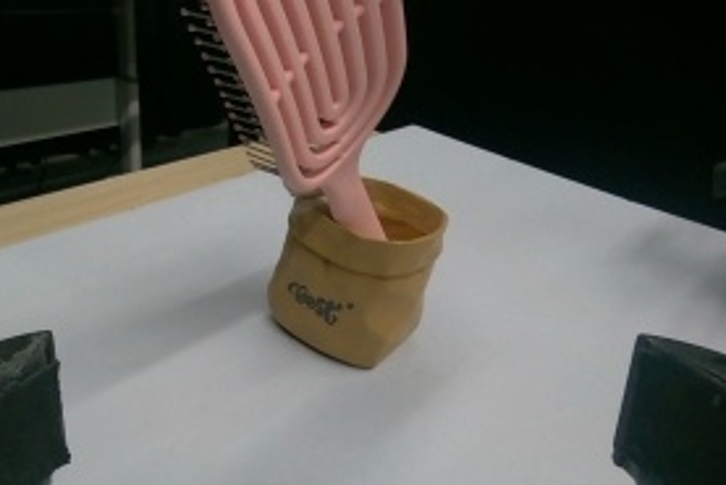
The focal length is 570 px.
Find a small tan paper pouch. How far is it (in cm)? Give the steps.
Location: (357, 279)
Opposite edges: (285, 248), (422, 290)
Size in the image = sqrt((422 - 285)^2 + (290 - 248)^2) = 143 px
Actual size: about 7.3 cm
Depth = focal length * actual size / size in the image = 570 * 7.3 / 143 = 29.1 cm
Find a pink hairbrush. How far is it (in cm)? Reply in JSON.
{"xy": [310, 79], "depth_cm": 20.0}
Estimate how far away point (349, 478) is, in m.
0.245
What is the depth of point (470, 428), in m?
0.277
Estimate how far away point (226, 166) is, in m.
0.564
